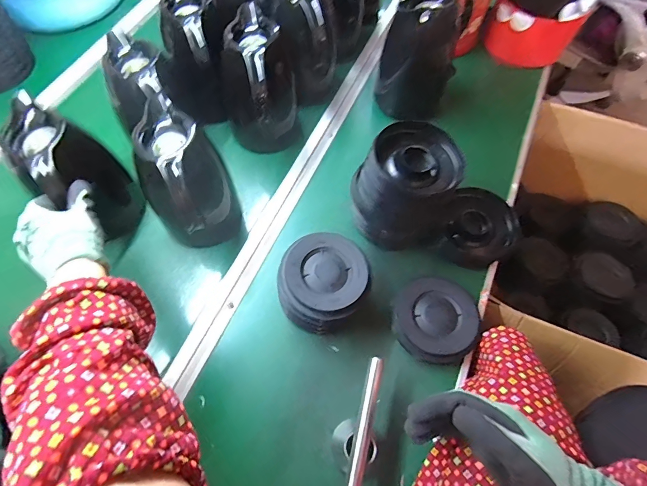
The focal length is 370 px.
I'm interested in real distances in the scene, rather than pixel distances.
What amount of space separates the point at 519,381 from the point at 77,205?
1.808ft

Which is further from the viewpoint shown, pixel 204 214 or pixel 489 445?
pixel 204 214

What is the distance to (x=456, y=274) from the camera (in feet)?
1.918

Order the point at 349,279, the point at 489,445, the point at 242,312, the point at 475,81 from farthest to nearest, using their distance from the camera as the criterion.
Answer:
the point at 475,81 > the point at 242,312 > the point at 349,279 > the point at 489,445

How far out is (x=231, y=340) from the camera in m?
0.535

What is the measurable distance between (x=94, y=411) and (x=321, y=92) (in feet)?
2.191

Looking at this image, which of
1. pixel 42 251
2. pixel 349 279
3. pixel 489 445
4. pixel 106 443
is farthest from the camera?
pixel 349 279

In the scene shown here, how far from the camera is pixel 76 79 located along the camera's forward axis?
2.338 feet

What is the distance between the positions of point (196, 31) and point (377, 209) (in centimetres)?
38.1

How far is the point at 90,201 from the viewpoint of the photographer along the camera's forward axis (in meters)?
0.435

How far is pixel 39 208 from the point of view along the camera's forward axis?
0.394 m

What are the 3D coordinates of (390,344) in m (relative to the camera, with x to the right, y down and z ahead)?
(0.093, 0.141, 0.529)

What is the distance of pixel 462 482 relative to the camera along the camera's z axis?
40.0 cm

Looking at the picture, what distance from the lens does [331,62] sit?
70.1 cm

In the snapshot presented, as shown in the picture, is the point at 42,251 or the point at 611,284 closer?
the point at 42,251

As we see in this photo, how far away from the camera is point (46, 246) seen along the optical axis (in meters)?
0.381

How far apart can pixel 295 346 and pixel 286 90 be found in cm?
40.9

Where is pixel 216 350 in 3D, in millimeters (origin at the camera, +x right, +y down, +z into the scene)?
(-153, 153, 525)

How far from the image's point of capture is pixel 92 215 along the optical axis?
419 millimetres

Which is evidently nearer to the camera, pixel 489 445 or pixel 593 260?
pixel 489 445

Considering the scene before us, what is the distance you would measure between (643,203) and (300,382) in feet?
3.043

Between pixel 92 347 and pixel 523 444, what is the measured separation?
1.209 ft

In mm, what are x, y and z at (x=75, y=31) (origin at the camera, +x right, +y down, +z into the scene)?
(-590, -503, 839)
